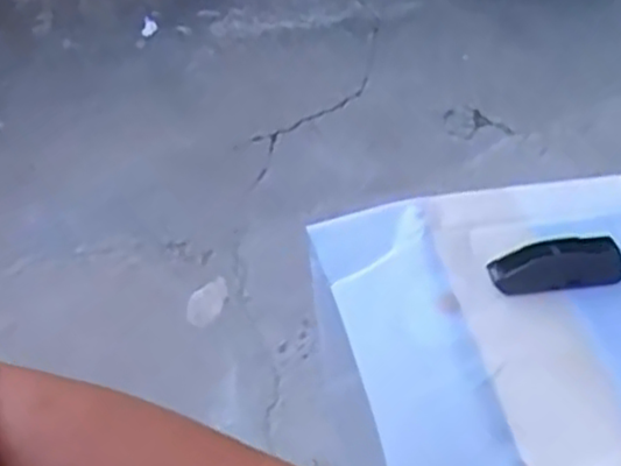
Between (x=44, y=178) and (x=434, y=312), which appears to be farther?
(x=44, y=178)

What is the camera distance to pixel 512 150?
1251 millimetres

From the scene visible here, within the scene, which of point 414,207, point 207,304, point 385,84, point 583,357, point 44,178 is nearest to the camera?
point 583,357

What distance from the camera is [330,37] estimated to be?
1419mm

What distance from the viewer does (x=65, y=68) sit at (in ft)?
4.338

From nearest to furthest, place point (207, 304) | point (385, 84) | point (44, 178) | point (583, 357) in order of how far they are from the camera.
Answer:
point (583, 357) < point (207, 304) < point (44, 178) < point (385, 84)

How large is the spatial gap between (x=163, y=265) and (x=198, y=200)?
116 millimetres

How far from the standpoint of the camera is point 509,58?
1.366m

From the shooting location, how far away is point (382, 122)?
1.270 m

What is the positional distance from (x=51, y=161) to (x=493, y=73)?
71.3cm

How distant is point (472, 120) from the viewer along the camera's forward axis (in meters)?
1.284

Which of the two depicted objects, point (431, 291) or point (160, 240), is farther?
point (160, 240)

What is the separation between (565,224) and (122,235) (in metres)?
0.740

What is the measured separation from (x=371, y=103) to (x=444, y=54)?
0.556 ft

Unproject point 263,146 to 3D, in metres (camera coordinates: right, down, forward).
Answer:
(-0.070, -0.131, 1.228)

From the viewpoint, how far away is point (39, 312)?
40.46 inches

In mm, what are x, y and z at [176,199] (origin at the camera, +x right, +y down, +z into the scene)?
(-189, -47, 1151)

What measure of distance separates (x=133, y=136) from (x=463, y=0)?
2.150 ft

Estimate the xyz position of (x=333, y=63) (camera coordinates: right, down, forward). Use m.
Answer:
(0.039, -0.285, 1.371)

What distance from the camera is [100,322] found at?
1027mm

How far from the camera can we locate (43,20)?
4.480ft

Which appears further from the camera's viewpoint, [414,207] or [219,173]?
[219,173]

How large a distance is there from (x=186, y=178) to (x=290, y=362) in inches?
13.55
